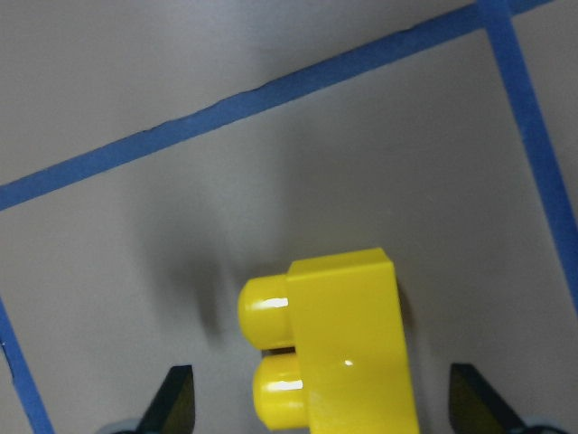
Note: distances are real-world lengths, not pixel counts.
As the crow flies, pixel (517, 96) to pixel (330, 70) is 0.068 m.
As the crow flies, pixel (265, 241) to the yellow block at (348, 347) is 0.052 m.
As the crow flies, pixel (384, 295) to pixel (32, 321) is 0.143 m.
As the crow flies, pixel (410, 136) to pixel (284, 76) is 0.052 m.
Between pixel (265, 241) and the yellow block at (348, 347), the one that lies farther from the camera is pixel (265, 241).
